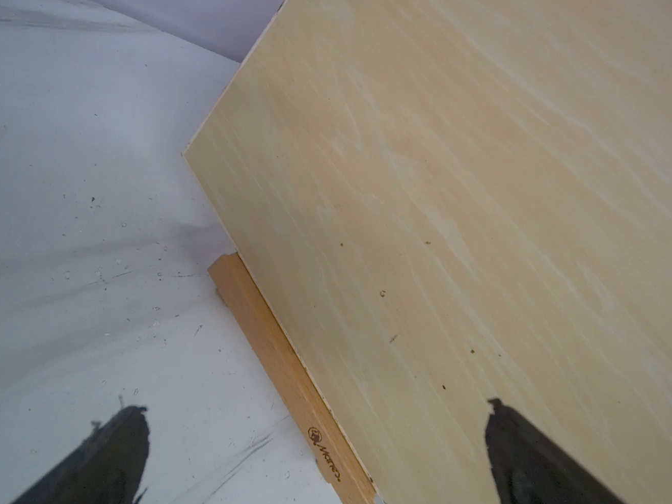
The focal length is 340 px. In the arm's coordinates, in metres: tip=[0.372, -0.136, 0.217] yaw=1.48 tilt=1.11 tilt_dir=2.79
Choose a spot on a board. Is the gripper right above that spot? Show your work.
Board: pixel (502, 154)
Going straight down, the gripper lands at: (193, 454)
Error right in the picture ≈ 0.083 m
Error up in the picture ≈ 0.111 m
Picture right, in the arm's axes = (cos(yaw), sin(yaw)) = (cos(1.48), sin(1.48)) = (0.091, 0.996)
Picture up, in the arm's axes = (-sin(yaw), cos(yaw)) = (-0.996, 0.091)
Move = error right * picture right + error up * picture up = 0.083 * (0.091, 0.996) + 0.111 * (-0.996, 0.091) = (-0.103, 0.093) m
Target = tip + move = (0.372, -0.136) + (-0.103, 0.093) = (0.269, -0.043) m
Distance to move = sqrt((-0.103)^2 + 0.093^2) = 0.139 m
Lined up (within 0.02 m)? 0.139 >= 0.02, so no
